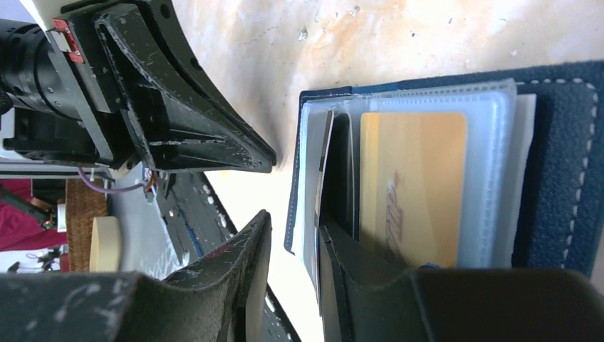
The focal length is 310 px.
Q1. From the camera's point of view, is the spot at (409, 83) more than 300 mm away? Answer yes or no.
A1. No.

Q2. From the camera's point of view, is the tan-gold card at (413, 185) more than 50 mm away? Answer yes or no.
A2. Yes.

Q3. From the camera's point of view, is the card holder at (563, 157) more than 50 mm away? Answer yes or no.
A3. Yes.

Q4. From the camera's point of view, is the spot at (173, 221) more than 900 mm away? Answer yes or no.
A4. No.

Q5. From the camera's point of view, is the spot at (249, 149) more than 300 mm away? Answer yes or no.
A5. No.

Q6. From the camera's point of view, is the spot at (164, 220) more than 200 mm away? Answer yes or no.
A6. Yes.

